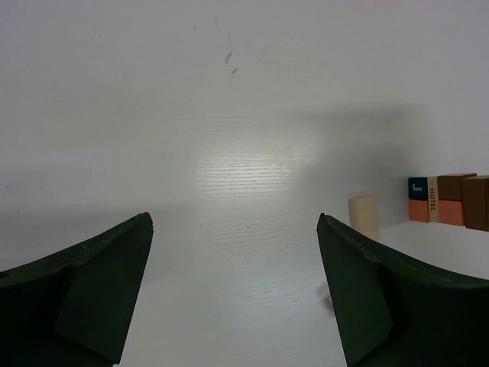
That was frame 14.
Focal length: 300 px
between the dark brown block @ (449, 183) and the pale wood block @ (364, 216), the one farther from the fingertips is the dark brown block.
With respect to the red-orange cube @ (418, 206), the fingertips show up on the left side of the frame.
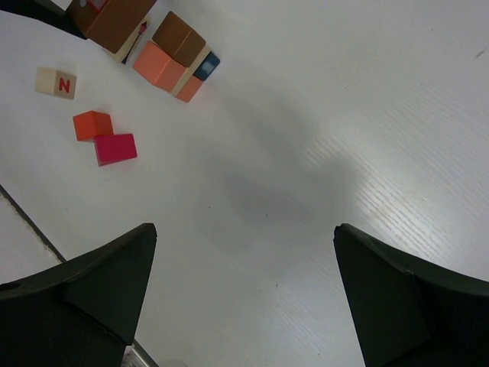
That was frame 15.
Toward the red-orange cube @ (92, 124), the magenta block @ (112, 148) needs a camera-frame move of 2 cm left, 3 cm up and 1 cm back.
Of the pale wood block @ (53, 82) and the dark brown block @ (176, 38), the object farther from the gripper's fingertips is the pale wood block.
